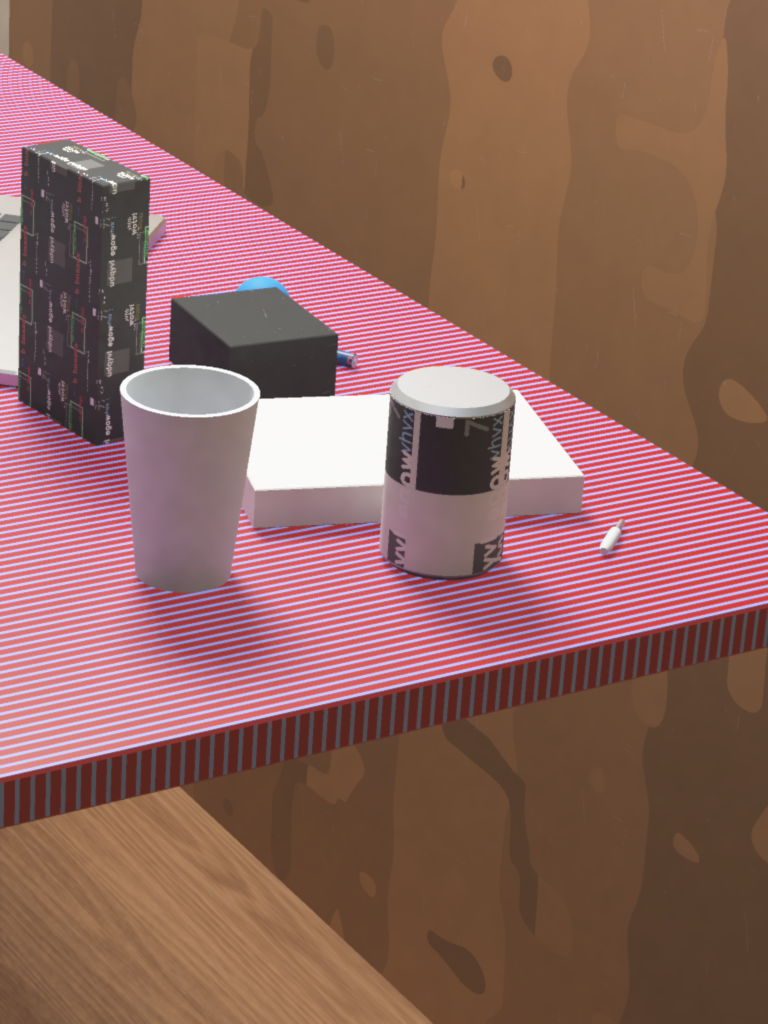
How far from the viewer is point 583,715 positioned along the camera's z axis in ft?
8.755

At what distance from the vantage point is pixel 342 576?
177.8 cm

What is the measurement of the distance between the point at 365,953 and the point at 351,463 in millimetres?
1309

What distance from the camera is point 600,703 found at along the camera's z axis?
264.2 centimetres

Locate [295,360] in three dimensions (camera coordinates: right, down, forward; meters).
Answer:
(-0.059, -0.101, 2.011)

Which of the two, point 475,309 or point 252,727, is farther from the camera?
point 475,309

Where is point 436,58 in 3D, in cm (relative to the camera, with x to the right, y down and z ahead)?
(4.7, -40.5, 269.7)

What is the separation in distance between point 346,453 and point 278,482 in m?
0.066

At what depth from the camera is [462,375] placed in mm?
1785

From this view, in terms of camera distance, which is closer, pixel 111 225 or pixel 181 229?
pixel 111 225

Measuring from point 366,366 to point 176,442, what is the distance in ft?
1.370

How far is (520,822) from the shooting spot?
9.146 ft

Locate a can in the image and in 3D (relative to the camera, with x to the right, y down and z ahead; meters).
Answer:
(446, 472), at (0.036, -0.023, 1.749)

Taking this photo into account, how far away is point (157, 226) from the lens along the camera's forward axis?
230.7 cm

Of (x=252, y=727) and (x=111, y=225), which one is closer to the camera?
(x=252, y=727)

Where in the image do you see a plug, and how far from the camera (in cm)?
(611, 538), 183.5 cm

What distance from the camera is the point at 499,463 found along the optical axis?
1.762 m

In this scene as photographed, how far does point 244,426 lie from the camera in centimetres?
170.9

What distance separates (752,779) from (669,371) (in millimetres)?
341
